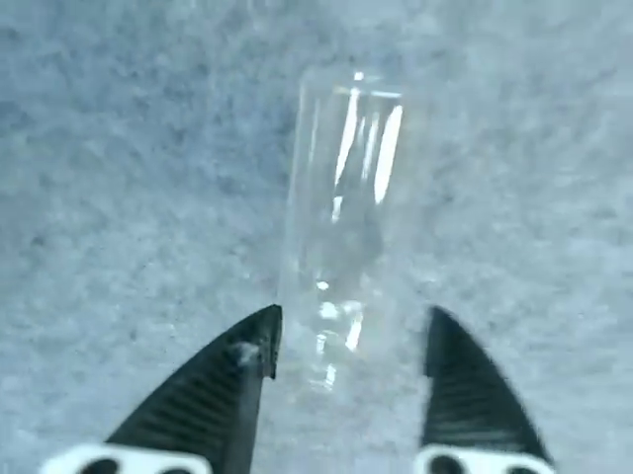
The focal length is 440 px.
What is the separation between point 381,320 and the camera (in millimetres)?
184

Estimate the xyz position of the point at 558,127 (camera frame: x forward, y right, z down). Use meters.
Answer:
(0.146, 0.075, -0.036)

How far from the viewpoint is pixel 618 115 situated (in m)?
0.14

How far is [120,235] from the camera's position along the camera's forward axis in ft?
0.56

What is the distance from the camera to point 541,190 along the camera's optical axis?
0.510 feet

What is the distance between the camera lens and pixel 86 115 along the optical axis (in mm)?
151

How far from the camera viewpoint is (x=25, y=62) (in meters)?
0.14

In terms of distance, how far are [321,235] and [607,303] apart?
0.377ft

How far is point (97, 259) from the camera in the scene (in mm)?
177

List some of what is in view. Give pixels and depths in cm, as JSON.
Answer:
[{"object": "bottle", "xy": [341, 227], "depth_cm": 16.6}]

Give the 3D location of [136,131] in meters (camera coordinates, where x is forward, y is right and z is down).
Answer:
(0.153, -0.065, -0.036)

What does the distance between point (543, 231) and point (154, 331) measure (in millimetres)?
161

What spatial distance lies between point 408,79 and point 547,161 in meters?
0.06

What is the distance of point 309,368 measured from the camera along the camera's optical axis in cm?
19.7

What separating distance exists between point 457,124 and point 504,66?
2.2 centimetres

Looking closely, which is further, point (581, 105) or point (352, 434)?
point (352, 434)

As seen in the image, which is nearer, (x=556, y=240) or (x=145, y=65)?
(x=145, y=65)

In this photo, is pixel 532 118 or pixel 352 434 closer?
pixel 532 118
